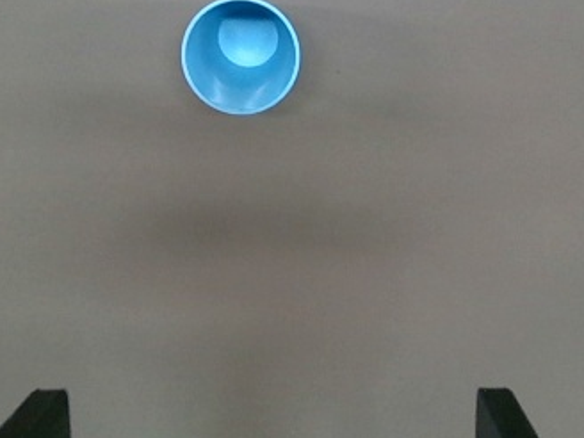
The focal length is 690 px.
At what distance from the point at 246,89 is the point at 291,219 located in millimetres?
134

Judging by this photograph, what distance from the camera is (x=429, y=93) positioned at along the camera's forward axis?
569 mm

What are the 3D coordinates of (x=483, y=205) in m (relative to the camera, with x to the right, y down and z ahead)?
(0.171, -0.012, 0.611)

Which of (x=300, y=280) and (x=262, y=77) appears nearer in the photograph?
(x=262, y=77)

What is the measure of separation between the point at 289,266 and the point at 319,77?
0.175m

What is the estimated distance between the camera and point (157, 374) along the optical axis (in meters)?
0.678

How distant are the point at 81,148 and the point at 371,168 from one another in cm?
24.7

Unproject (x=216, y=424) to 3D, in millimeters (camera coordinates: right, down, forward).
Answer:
(-73, 199, 703)

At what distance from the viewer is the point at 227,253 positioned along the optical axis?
627 mm

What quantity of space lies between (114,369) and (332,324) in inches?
8.23

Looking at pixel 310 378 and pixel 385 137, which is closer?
pixel 385 137

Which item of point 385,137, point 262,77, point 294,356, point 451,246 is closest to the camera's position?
point 262,77

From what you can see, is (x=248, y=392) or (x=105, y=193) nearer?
(x=105, y=193)

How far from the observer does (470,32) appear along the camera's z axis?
1.799ft

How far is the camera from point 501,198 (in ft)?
1.997

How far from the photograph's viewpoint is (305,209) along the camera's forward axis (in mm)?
611

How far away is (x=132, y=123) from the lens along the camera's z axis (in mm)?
577

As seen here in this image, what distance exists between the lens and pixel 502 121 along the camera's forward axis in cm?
58.0

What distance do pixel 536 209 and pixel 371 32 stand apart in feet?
0.724

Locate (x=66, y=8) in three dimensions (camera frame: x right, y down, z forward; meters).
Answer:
(-0.178, -0.167, 0.537)

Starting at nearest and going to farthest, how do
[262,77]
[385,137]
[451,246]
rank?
1. [262,77]
2. [385,137]
3. [451,246]

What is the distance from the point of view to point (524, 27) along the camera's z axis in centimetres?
54.7

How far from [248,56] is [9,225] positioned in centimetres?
25.7
